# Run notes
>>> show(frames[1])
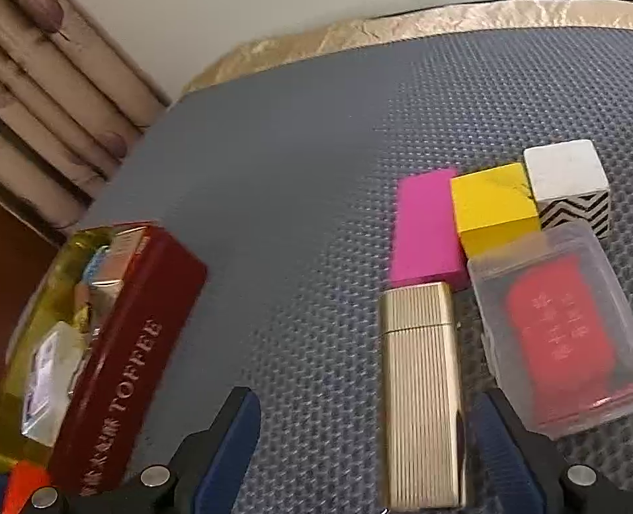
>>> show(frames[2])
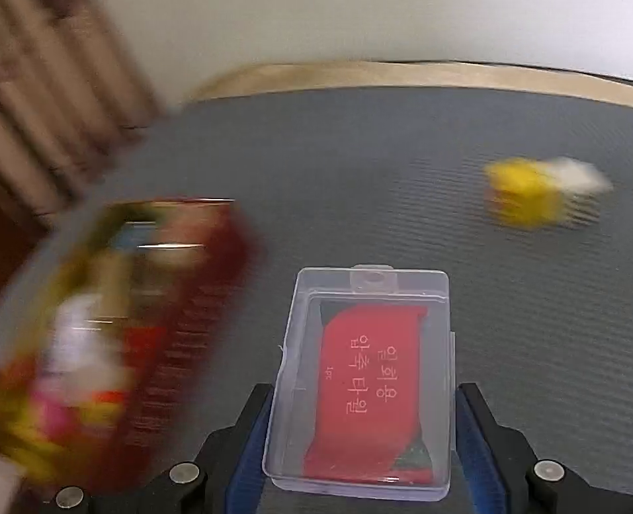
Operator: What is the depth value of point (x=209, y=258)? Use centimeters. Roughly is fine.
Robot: 28 centimetres
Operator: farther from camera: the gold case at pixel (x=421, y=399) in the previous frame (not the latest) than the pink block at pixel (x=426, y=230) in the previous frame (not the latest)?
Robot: Nope
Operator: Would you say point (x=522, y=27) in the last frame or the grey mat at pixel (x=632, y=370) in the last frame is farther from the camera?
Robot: Point (x=522, y=27) in the last frame
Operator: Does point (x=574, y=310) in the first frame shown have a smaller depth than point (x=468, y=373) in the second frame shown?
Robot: Yep
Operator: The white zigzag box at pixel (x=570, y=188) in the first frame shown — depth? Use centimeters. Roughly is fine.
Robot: 12 centimetres
